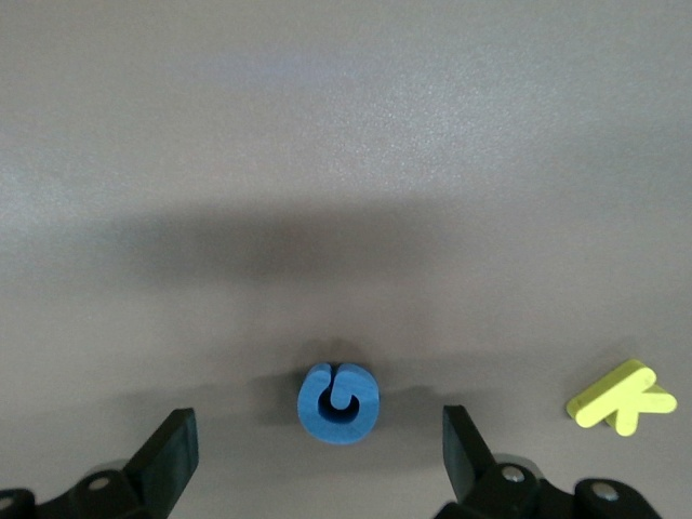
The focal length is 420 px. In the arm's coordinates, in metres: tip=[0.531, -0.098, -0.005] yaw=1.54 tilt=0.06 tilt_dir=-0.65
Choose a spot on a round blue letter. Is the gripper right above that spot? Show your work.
Round blue letter: at (336, 404)
Going straight down, the gripper lands at: (320, 413)
Offset right in the image ≈ 0.007 m
Offset up in the image ≈ 0.006 m
Image right, in the arm's axes = (cos(yaw), sin(yaw)) = (cos(1.54), sin(1.54)) = (0.031, 1.000)
Image up, in the arm's axes = (-sin(yaw), cos(yaw)) = (-1.000, 0.031)
Move = offset right × image right + offset up × image up = 0.007 × (0.031, 1.000) + 0.006 × (-1.000, 0.031) = (-0.006, 0.007) m
New position = tip + move = (0.531, -0.098) + (-0.006, 0.007) = (0.525, -0.091) m
Distance to move = √((-0.006)² + 0.007²) = 0.009 m
Lined up (within 0.02 m)? 0.009 < 0.02, so yes
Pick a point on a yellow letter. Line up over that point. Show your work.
Yellow letter: at (625, 397)
Going straight down, the gripper lands at: (320, 413)
Offset right in the image ≈ 0.114 m
Offset up in the image ≈ 0.010 m
Image right, in the arm's axes = (cos(yaw), sin(yaw)) = (cos(1.54), sin(1.54)) = (0.031, 1.000)
Image up, in the arm's axes = (-sin(yaw), cos(yaw)) = (-1.000, 0.031)
Move = offset right × image right + offset up × image up = 0.114 × (0.031, 1.000) + 0.010 × (-1.000, 0.031) = (-0.006, 0.114) m
New position = tip + move = (0.531, -0.098) + (-0.006, 0.114) = (0.525, 0.016) m
Distance to move = √((-0.006)² + 0.114²) = 0.114 m
Already lined up (within 0.02 m)? 0.114 ≥ 0.02, so no
